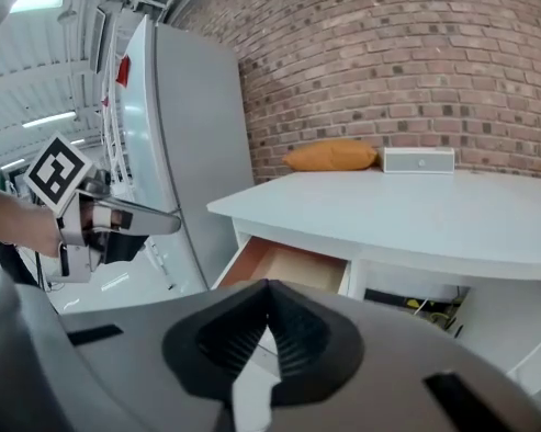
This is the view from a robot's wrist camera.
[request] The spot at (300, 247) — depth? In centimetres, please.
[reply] 33.3
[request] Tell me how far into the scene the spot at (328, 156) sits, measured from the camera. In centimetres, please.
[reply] 58.3
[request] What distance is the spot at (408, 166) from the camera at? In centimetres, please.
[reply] 42.9
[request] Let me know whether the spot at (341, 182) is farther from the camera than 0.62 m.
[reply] no
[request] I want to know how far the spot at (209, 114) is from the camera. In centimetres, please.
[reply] 66.1
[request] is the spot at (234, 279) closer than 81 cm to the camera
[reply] yes
